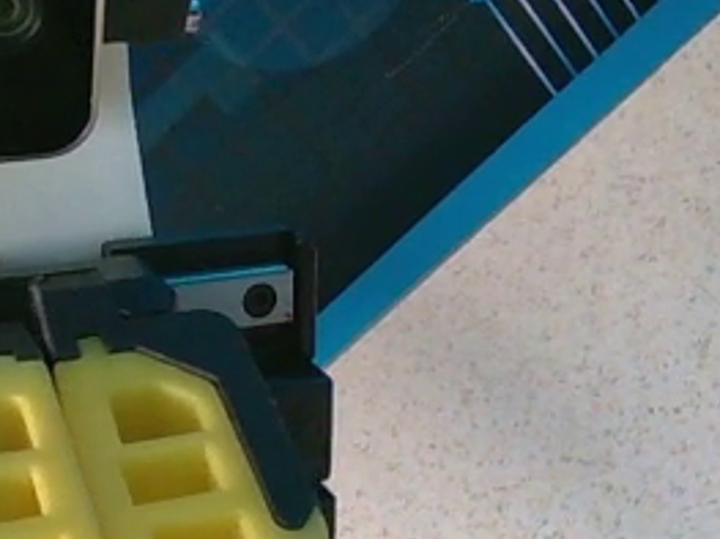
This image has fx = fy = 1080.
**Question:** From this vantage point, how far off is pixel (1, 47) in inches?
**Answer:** 5 in

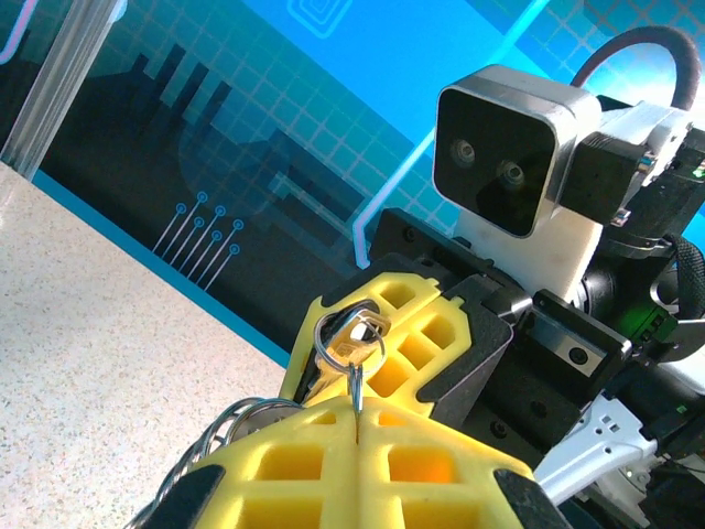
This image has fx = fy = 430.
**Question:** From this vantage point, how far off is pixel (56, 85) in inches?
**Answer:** 25 in

